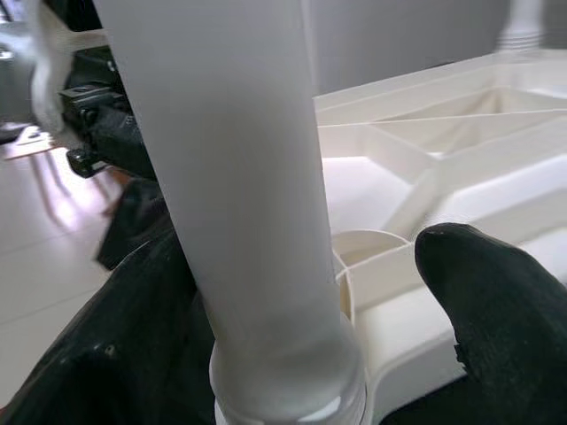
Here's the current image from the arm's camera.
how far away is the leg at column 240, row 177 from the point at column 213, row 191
0.6 centimetres
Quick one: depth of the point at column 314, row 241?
8.0 centimetres
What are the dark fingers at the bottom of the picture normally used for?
Gripping and holding things
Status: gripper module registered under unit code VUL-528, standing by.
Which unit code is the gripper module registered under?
The gripper module is registered under VUL-528.
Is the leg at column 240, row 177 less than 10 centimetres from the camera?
yes
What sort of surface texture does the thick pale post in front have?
Smooth and plain
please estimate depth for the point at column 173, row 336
7.0 centimetres
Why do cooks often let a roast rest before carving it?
So it keeps its juices
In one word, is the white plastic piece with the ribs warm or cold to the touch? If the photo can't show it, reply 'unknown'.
Unknown
